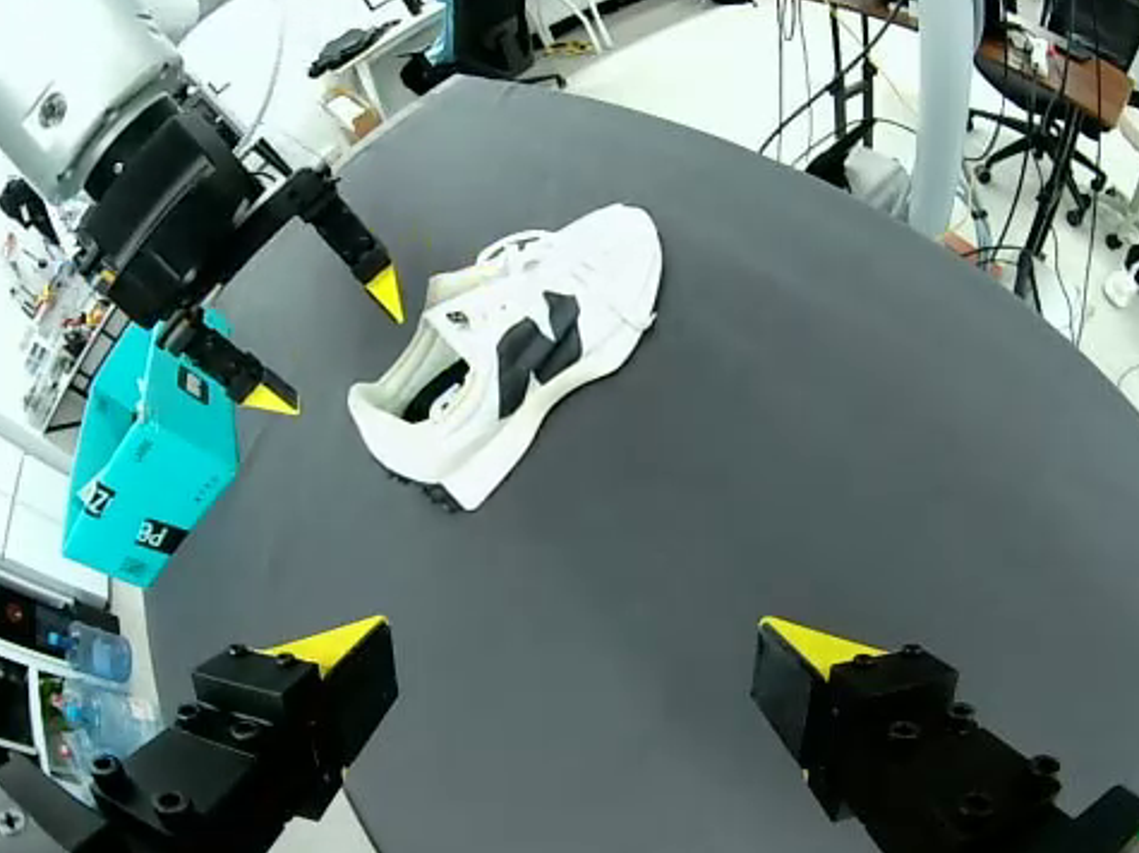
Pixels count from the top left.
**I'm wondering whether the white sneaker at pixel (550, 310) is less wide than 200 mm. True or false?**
true

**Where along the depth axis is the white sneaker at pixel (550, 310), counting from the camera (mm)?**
345 mm

